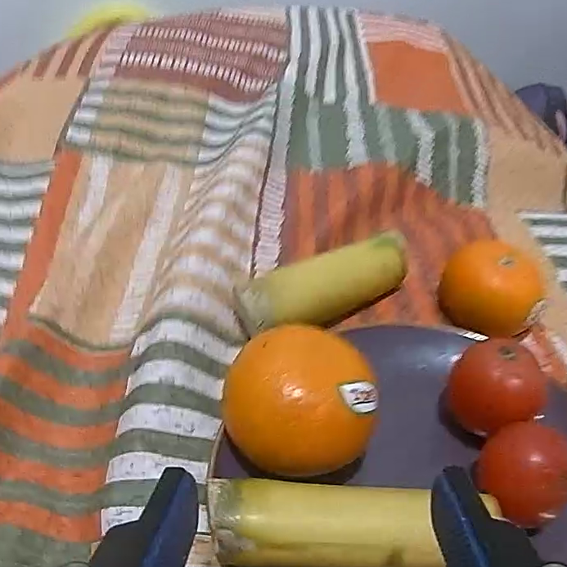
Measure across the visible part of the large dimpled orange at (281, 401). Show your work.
Real span ≈ 6.2 cm
Endpoints: (222, 401), (377, 401)
Apparent span = 377 − 222 = 155 px
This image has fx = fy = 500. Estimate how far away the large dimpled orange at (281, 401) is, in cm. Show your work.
Depth = focal length × real span ÷ apparent span = 500 × 6.2 ÷ 155 = 20.0 cm
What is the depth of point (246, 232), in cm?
32.2
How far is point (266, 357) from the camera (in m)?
0.196
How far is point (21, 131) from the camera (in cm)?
34.6
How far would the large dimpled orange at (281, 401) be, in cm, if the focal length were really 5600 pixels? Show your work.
Depth = focal length × real span ÷ apparent span = 5600 × 6.2 ÷ 155 = 224.0 cm
